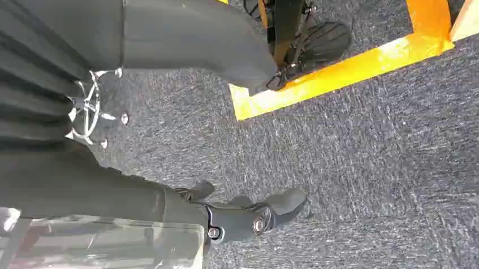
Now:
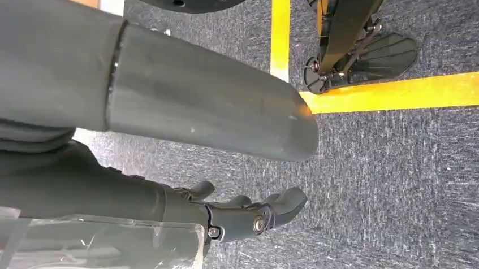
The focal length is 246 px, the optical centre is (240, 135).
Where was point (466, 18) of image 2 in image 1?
[379, 0]
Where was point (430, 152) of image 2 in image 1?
[386, 114]
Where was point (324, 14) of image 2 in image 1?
[267, 5]
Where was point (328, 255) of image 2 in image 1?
[327, 239]
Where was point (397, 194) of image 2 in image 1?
[370, 159]
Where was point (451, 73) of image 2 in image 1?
[381, 44]
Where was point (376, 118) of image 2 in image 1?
[333, 97]
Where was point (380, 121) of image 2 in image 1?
[337, 99]
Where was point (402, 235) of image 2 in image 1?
[385, 195]
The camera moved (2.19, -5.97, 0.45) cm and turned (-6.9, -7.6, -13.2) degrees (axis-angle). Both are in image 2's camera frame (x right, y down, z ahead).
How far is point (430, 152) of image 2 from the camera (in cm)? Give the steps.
Match in image 1: (386, 114)
Lens distortion: small
With the camera's turn undone = (386, 114) rotated by (6.9, 7.6, 13.2) degrees = (440, 122)
Disparity in y = 122 − 152 = -30 px
Pixels from centre = 122 − 135 = -13 px
Depth = (focal length × move down − pixels from centre × move ahead) ÷ disparity = (246 × (-5.97) − (-13) × 0.45) ÷ (-30) = (-1468.62 − (-5.85)) ÷ (-30) = -1462.77 ÷ (-30) = 48.8 cm
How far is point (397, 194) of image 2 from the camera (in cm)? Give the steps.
Match in image 1: (370, 159)
Lens distortion: small
With the camera's turn undone = (370, 159) rotated by (6.9, 7.6, 13.2) degrees = (407, 165)
Disparity in y = 165 − 194 = -29 px
Pixels from centre = 165 − 135 = 30 px
Depth = (focal length × move down − pixels from centre × move ahead) ÷ disparity = (246 × (-5.97) − 30 × 0.45) ÷ (-29) = (-1468.62 − 13.5) ÷ (-29) = -1482.12 ÷ (-29) = 51.1 cm
